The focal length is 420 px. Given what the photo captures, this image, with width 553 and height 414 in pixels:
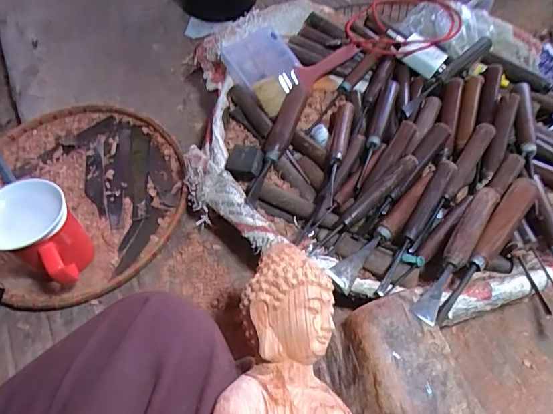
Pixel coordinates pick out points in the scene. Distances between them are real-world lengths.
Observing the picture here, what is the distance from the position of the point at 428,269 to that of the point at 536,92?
335 millimetres

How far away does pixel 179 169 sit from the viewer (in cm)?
60.3

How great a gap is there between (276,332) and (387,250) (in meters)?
0.201

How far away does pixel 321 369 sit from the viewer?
384 millimetres

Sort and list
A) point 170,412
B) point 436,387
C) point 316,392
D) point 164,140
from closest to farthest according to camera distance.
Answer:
point 170,412 < point 316,392 < point 436,387 < point 164,140

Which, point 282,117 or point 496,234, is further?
point 282,117

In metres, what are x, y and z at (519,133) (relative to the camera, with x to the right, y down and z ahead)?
(0.303, -0.091, 0.523)

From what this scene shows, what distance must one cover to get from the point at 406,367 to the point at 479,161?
0.914 feet

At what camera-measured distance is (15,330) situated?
19.06 inches

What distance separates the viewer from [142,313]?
0.909 ft

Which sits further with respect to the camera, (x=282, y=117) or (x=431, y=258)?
(x=282, y=117)

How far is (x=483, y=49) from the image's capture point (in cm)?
60.4

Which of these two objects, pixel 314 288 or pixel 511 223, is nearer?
pixel 314 288

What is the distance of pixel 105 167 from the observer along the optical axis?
60.4 cm

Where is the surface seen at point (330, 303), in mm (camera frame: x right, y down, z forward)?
(41, 74, 319)

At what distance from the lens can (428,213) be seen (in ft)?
1.480

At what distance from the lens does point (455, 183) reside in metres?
0.475

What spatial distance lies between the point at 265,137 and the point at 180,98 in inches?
11.34

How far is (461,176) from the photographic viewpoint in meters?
0.478

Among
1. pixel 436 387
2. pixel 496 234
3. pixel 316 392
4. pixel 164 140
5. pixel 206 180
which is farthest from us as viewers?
pixel 164 140

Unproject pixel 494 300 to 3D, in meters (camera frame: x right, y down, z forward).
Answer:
(0.213, 0.091, 0.409)

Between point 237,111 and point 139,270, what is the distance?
24.2 cm

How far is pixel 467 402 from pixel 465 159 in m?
0.271
